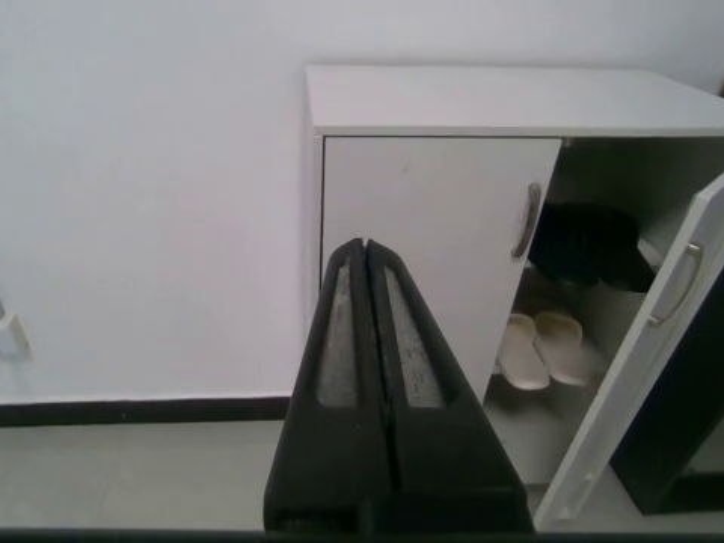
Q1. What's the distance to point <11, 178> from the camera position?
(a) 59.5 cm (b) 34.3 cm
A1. a

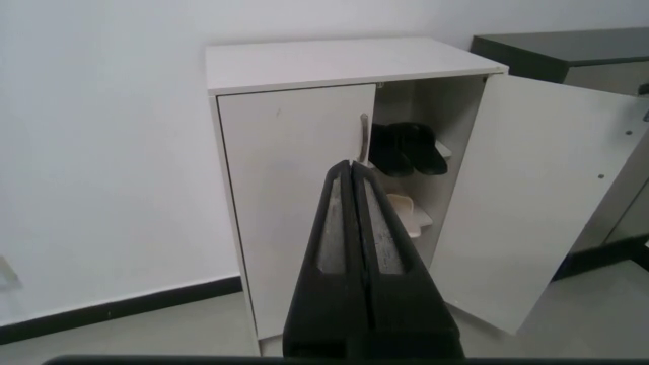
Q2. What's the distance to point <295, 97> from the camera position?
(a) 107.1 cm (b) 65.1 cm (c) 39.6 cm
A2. c

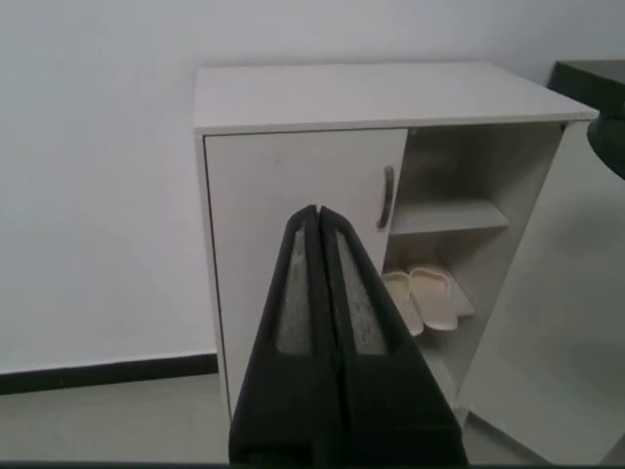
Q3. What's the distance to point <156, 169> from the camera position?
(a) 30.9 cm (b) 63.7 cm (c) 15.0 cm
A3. b

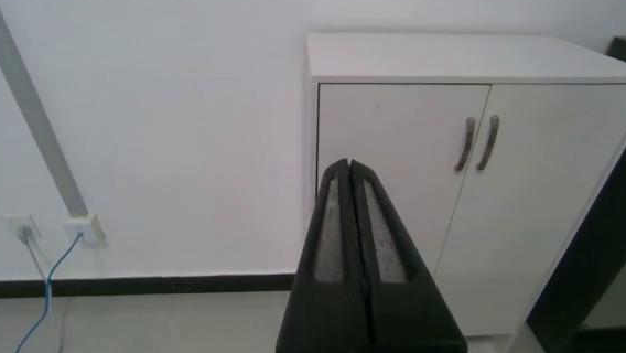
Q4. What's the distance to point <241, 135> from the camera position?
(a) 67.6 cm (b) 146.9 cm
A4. a

